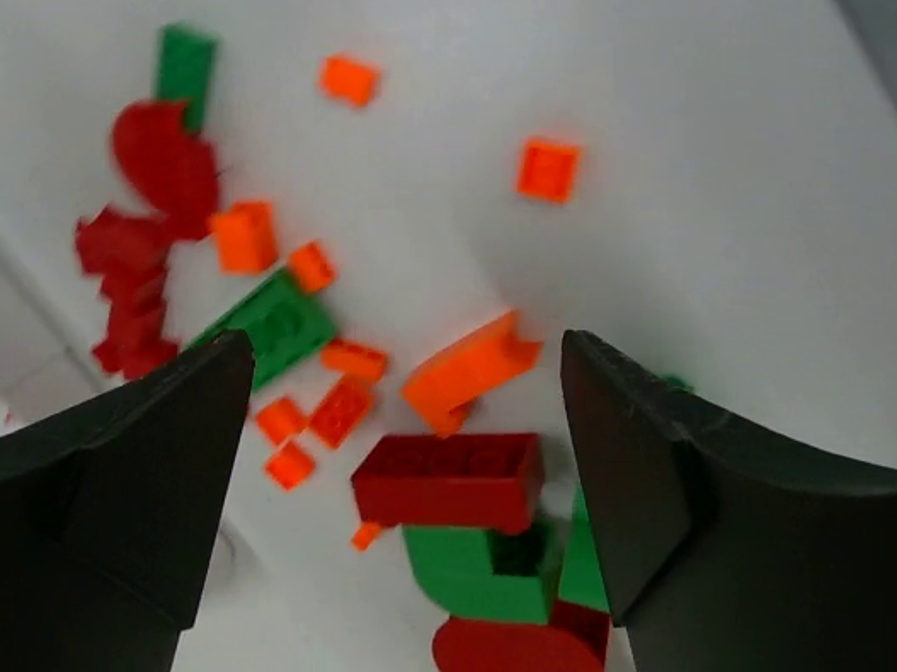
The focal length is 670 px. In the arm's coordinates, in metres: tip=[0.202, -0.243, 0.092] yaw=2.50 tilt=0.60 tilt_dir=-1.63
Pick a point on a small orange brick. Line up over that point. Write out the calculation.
Small orange brick: at (548, 162)
Spot straight below the gripper: (493, 233)
Offset right in the image ≈ 0.018 m
Offset up in the image ≈ 0.026 m
Image right, in the arm's axes = (cos(yaw), sin(yaw)) = (cos(2.50), sin(2.50)) = (-0.801, 0.598)
Image up, in the arm's axes = (-sin(yaw), cos(yaw)) = (-0.598, -0.801)
Move = offset right × image right + offset up × image up = 0.018 × (-0.801, 0.598) + 0.026 × (-0.598, -0.801) = (-0.030, -0.010) m
New position = tip + move = (0.202, -0.243) + (-0.030, -0.010) = (0.172, -0.253) m
Distance to move = √((-0.030)² + (-0.010)²) = 0.032 m
Lined up already (within 0.02 m)? 0.032 ≥ 0.02, so no
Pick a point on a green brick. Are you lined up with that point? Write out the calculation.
Green brick: at (288, 327)
Spot straight below the gripper: (493, 233)
Offset right in the image ≈ -0.073 m
Offset up in the image ≈ -0.041 m
Image right, in the arm's axes = (cos(yaw), sin(yaw)) = (cos(2.50), sin(2.50)) = (-0.801, 0.598)
Image up, in the arm's axes = (-sin(yaw), cos(yaw)) = (-0.598, -0.801)
Move = offset right × image right + offset up × image up = -0.073 × (-0.801, 0.598) + (-0.041) × (-0.598, -0.801) = (0.083, -0.011) m
New position = tip + move = (0.202, -0.243) + (0.083, -0.011) = (0.285, -0.254) m
Distance to move = √(0.083² + (-0.011)²) = 0.084 m
Lined up (within 0.02 m)? 0.084 ≥ 0.02, so no
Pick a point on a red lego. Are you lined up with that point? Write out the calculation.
Red lego: at (468, 480)
Spot straight below the gripper: (493, 233)
Offset right in the image ≈ 0.002 m
Offset up in the image ≈ -0.077 m
Image right, in the arm's axes = (cos(yaw), sin(yaw)) = (cos(2.50), sin(2.50)) = (-0.801, 0.598)
Image up, in the arm's axes = (-sin(yaw), cos(yaw)) = (-0.598, -0.801)
Move = offset right × image right + offset up × image up = 0.002 × (-0.801, 0.598) + (-0.077) × (-0.598, -0.801) = (0.044, 0.063) m
New position = tip + move = (0.202, -0.243) + (0.044, 0.063) = (0.246, -0.180) m
Distance to move = √(0.044² + 0.063²) = 0.077 m
Lined up (within 0.02 m)? 0.077 ≥ 0.02, so no
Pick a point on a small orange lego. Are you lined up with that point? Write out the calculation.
Small orange lego: at (351, 80)
Spot straight below the gripper: (493, 233)
Offset right in the image ≈ -0.044 m
Offset up in the image ≈ 0.047 m
Image right, in the arm's axes = (cos(yaw), sin(yaw)) = (cos(2.50), sin(2.50)) = (-0.801, 0.598)
Image up, in the arm's axes = (-sin(yaw), cos(yaw)) = (-0.598, -0.801)
Move = offset right × image right + offset up × image up = -0.044 × (-0.801, 0.598) + 0.047 × (-0.598, -0.801) = (0.007, -0.064) m
New position = tip + move = (0.202, -0.243) + (0.007, -0.064) = (0.209, -0.307) m
Distance to move = √(0.007² + (-0.064)²) = 0.064 m
Lined up (within 0.02 m)? 0.064 ≥ 0.02, so no
